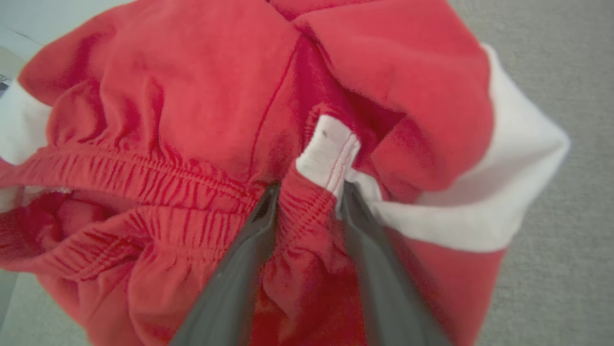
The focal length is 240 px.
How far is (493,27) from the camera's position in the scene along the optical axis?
132mm

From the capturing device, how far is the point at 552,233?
0.095 m

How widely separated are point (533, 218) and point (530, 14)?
0.439 feet

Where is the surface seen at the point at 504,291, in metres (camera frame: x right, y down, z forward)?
(0.081, 0.045, 0.091)

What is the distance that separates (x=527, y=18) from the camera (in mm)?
133

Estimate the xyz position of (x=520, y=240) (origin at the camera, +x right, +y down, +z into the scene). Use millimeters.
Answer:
(91, 24, 95)

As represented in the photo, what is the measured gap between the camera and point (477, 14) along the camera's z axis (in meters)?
0.136

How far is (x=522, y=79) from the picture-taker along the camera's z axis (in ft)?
0.387

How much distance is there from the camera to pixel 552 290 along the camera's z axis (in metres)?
0.089

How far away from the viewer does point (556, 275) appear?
0.091 m

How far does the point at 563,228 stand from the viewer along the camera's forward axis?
0.095 metres

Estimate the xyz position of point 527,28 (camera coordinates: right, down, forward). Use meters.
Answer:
(0.133, -0.094, 0.131)

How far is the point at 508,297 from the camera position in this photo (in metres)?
0.090

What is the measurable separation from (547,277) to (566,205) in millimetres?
34
